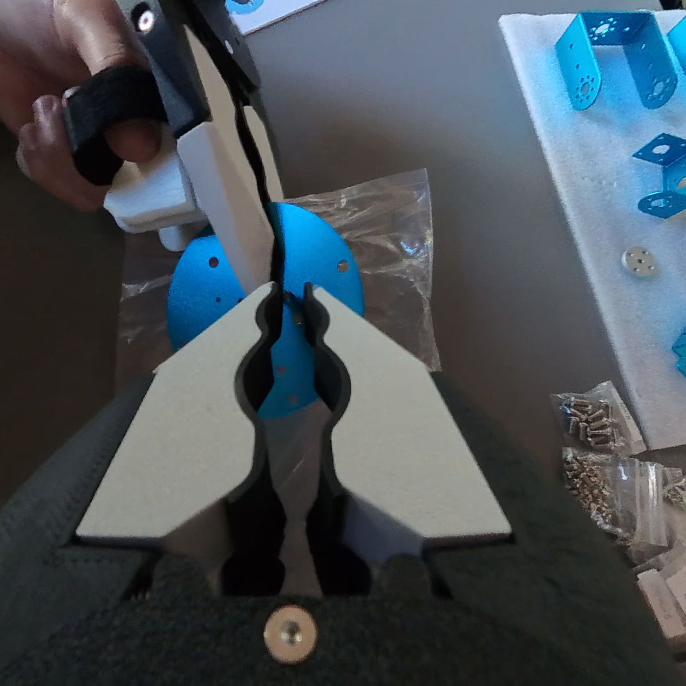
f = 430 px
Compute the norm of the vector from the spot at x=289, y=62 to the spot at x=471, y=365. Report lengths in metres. About 0.231 m.
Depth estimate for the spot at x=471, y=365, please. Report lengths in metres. It's about 0.257 m away.
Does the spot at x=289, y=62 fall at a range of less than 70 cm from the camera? Yes
